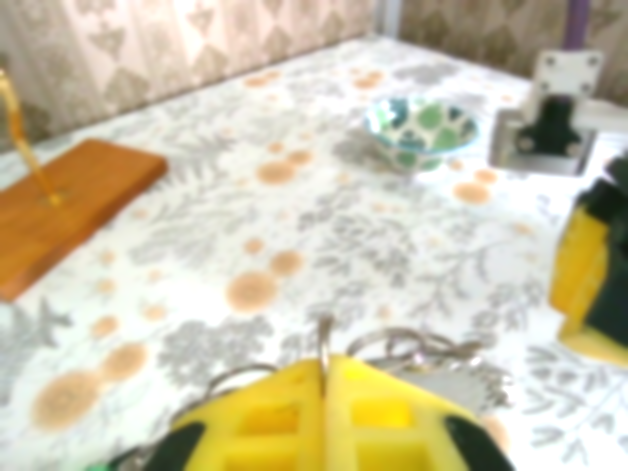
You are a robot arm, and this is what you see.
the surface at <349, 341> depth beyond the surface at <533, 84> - 5.3 inches
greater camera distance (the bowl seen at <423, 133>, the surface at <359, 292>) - The bowl seen at <423, 133>
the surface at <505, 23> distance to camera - 26.4 inches
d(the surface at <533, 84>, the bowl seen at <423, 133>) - 12.9 inches
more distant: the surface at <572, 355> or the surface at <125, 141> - The surface at <125, 141>
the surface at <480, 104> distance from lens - 22.5 inches
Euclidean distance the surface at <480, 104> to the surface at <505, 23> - 8.7 inches
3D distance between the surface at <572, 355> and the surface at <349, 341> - 6.4 inches
